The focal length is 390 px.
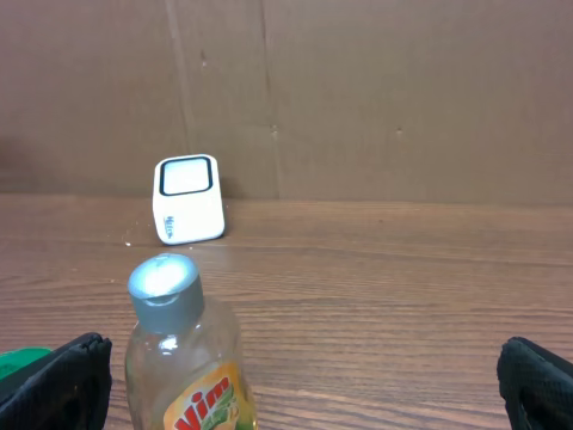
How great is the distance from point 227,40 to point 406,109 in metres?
0.279

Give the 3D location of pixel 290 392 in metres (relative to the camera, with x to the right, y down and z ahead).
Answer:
(0.004, 0.140, 0.305)

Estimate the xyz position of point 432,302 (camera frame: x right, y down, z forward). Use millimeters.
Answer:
(149, 89, 385)

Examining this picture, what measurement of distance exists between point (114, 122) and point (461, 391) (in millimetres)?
644

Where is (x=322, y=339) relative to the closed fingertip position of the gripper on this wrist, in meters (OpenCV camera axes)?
(0.027, 0.080, 0.258)

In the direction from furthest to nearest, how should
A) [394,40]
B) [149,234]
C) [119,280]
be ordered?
[149,234] > [394,40] > [119,280]

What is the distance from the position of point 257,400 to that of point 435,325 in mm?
175

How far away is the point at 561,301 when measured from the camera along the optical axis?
1.202 ft

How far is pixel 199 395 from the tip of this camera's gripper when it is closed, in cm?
11.4

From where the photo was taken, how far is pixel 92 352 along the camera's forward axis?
9.1 centimetres

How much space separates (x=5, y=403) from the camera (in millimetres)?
67

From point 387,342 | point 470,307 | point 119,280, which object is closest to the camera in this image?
point 387,342

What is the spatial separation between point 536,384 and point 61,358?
0.318 ft

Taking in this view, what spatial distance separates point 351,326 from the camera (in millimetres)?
365

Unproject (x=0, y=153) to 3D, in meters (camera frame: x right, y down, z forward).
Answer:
(-0.534, -0.116, 0.760)

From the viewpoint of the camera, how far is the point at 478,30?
0.484 m

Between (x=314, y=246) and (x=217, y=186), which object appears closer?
(x=314, y=246)

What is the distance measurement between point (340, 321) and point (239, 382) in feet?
0.604

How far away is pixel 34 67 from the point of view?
666 mm

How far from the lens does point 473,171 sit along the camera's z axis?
0.563m

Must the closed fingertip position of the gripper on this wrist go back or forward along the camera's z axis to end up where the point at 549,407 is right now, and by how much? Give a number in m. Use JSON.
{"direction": "back", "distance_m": 0.022}

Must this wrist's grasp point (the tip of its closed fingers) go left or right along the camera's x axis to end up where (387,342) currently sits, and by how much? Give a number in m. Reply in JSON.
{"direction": "right", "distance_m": 0.084}

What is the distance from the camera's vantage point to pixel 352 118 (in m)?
0.574

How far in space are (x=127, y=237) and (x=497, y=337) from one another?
1.595ft

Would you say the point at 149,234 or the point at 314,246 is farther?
the point at 149,234

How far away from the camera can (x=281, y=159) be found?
2.066 ft

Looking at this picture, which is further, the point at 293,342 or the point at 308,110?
the point at 308,110
